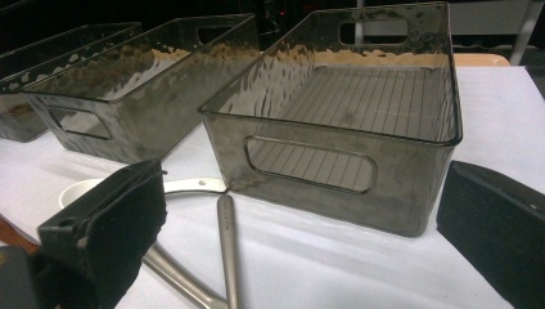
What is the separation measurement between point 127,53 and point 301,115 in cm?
26.9

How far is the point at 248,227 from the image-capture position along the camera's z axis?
0.203 m

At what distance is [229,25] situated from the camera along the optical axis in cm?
42.7

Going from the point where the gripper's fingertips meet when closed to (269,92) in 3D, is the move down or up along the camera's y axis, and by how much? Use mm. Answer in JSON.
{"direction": "up", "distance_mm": 69}

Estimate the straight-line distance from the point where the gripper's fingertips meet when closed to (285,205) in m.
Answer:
0.105

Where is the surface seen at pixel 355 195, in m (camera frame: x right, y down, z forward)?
(0.051, 0.025, 0.173)

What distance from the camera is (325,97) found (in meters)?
0.331

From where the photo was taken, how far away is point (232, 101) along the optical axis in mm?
225

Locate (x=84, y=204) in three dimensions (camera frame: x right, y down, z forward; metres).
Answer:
(-0.043, 0.011, 0.064)

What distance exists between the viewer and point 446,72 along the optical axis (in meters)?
0.202

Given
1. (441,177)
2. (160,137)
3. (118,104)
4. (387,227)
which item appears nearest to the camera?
(441,177)

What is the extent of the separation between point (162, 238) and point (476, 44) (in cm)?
220.4

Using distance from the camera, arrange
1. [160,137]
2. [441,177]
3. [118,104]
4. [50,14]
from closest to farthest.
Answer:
1. [441,177]
2. [118,104]
3. [160,137]
4. [50,14]

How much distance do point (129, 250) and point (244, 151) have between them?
0.125 metres

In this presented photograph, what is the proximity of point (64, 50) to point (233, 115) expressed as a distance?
500 mm

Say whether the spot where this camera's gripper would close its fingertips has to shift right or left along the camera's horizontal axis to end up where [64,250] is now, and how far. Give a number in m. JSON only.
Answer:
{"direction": "left", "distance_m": 0.051}

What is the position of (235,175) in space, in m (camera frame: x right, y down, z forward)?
(-0.028, 0.017, 0.215)

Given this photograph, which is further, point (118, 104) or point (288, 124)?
point (118, 104)

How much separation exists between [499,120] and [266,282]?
0.255 meters

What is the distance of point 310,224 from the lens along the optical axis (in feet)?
0.647

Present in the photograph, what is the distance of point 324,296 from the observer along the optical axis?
158 mm

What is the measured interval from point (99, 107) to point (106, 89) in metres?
0.158

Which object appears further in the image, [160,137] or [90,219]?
[160,137]

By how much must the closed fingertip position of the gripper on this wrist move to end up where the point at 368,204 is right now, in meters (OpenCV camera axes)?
(0.051, 0.025, 0.062)

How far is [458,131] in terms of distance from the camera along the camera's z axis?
0.133 m

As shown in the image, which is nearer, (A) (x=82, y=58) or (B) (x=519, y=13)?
(A) (x=82, y=58)

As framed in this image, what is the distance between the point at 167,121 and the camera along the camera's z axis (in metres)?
0.282
